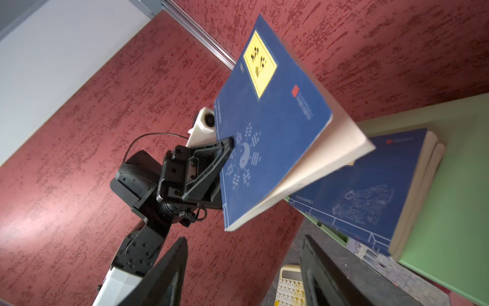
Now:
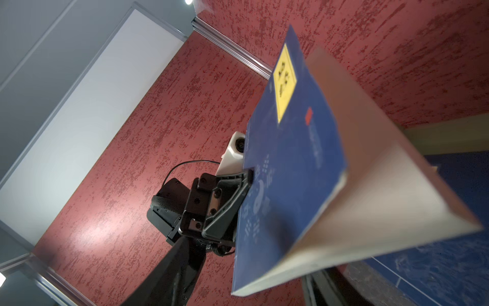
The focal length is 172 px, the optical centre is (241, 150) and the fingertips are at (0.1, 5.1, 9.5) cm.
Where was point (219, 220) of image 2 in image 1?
[202, 182]
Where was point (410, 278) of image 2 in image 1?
[341, 216]
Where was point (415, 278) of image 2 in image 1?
[344, 215]
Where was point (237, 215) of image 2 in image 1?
[219, 176]
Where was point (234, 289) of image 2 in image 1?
[227, 225]
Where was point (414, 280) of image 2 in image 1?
[343, 217]
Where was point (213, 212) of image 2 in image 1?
[193, 178]
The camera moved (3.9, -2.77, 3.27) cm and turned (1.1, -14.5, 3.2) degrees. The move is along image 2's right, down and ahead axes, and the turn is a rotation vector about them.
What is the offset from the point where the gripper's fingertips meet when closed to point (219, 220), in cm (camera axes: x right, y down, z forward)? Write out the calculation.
Same point in image 1: (202, 182)
Lens distortion: small
Corrected for the turn = (202, 182) rotated by (-1.1, 14.5, -3.2) degrees = (248, 186)
Shift in y = 186 − 220 = -34 px
Pixels from centre = 186 − 150 = 36 px
Depth = (focal length × move down − pixels from centre × move ahead) ÷ shift = (172 × (-2.77) − 36 × 3.27) ÷ (-34) = (-476.44 − 117.72) ÷ (-34) = -594.16 ÷ (-34) = 17.5 cm
Right of the camera ≈ -2.2 cm
Down from the camera ≈ 6.7 cm
Offset = (right, down, depth) − fingertips = (-2.2, 6.7, 17.5) − (0.1, 5.1, 9.5) = (-2.3, 1.6, 8.0) cm
If I closed now, would that point be between the fingertips? no
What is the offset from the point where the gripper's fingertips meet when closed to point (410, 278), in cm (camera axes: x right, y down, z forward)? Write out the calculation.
Same point in image 1: (341, 216)
Lens distortion: small
Corrected for the turn = (341, 216) rotated by (-1.1, 14.5, -3.2) degrees = (417, 226)
Shift in y = 226 − 278 = -52 px
Pixels from centre = 226 − 150 = 76 px
Depth = (focal length × move down − pixels from centre × move ahead) ÷ shift = (172 × (-2.77) − 76 × 3.27) ÷ (-52) = (-476.44 − 248.52) ÷ (-52) = -724.96 ÷ (-52) = 13.9 cm
Right of the camera ≈ 13.8 cm
Down from the camera ≈ 9.8 cm
Offset = (right, down, depth) − fingertips = (13.8, 9.8, 13.9) − (0.1, 5.1, 9.5) = (13.7, 4.7, 4.4) cm
If I closed now, would that point be between the fingertips? no
